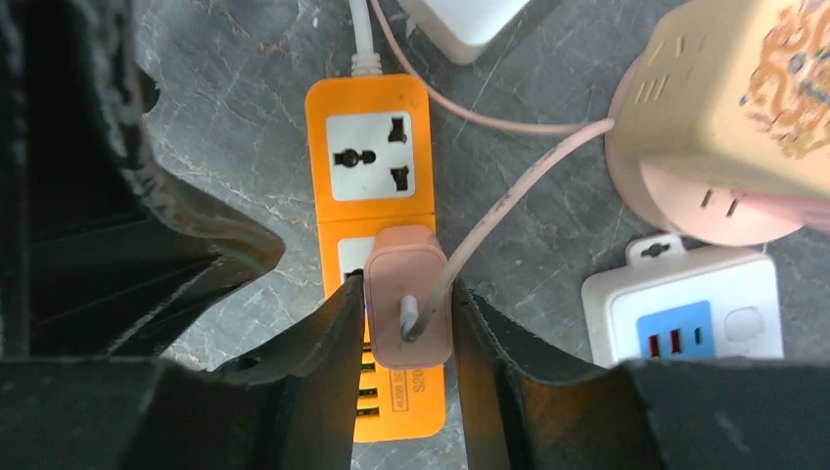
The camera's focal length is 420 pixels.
### From the camera's view, does the white plug block @ (684, 305) sit to the right or to the left of the white power strip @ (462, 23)?
A: left
B: right
B

### For moving the white power strip to the white plug block @ (684, 305), state the direction in the image: up or down.
A: down
B: up
A

### Is it true that advancing the gripper 4.4 centimetres would make its fingertips overshoot the white power strip?
A: No
B: Yes
A

